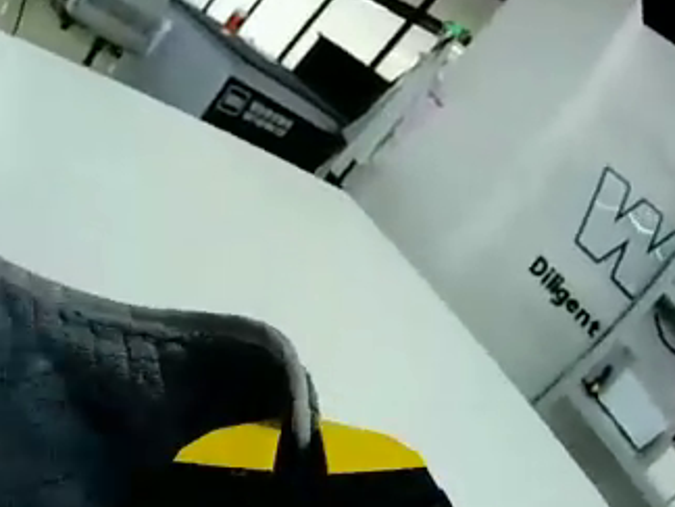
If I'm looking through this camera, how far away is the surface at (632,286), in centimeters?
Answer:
197.2 cm
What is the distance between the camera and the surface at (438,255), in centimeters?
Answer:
250.8 cm
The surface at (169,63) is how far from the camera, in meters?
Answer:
2.082 m
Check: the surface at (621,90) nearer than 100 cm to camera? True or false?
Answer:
False
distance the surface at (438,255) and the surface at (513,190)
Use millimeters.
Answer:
573 mm
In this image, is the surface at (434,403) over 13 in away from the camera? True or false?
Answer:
True
